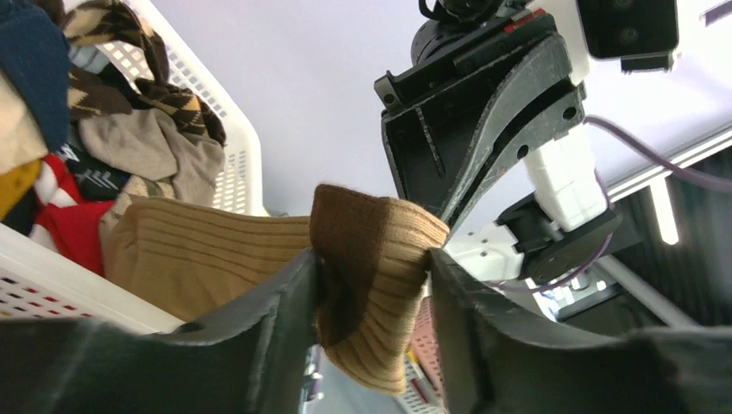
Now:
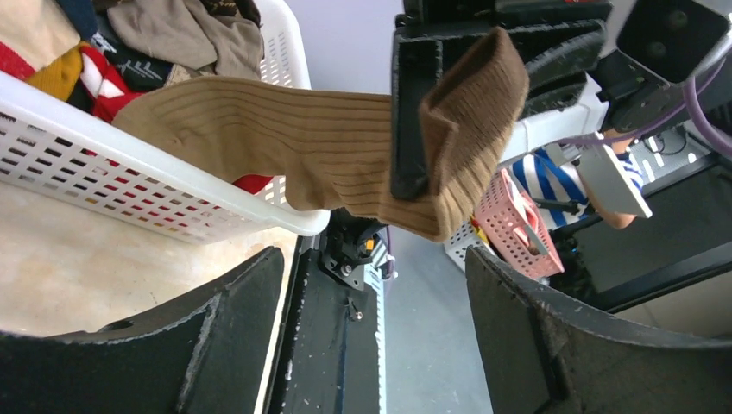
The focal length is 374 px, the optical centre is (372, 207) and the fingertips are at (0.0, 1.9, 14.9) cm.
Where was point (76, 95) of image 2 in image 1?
[24, 202]
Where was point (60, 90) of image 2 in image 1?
[9, 197]
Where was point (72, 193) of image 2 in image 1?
out of view
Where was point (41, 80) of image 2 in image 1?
out of view
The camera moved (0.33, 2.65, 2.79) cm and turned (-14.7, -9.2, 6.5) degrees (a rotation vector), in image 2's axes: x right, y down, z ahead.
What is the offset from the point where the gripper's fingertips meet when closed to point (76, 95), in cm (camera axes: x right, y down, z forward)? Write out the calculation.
In image 1: (24, 202)
Lens distortion: small
Corrected for the turn = (24, 202) rotated by (14.7, 9.2, -6.5) degrees = (113, 143)
Parallax in y = 143 - 95 = 48 px
Pixels from centre = 143 - 207 = -64 px
Depth = (focal length · move down - pixels from centre · move ahead) / parallax = (374 · 2.65 - (-64) · 2.79) / 48 = (991.1 - (-178.56)) / 48 = 1169.66 / 48 = 24.4 cm
Right of the camera ≈ -19.6 cm
Down from the camera ≈ -7.4 cm
From the fingertips = (right, down, depth) - fingertips = (-19.6, -7.4, 24.4) - (0.0, 1.9, 14.9) = (-19.6, -9.3, 9.5) cm
Between the fingers? no
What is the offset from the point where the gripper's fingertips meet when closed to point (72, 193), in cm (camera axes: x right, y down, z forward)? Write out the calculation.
In image 1: out of view, so can't triangulate
Depth ≈ 21.7 cm
Right of the camera ≈ -17.7 cm
Down from the camera ≈ -0.8 cm
From the fingertips = (right, down, depth) - fingertips = (-17.7, -0.8, 21.7) - (0.0, 1.9, 14.9) = (-17.7, -2.7, 6.8) cm
Between the fingers? no
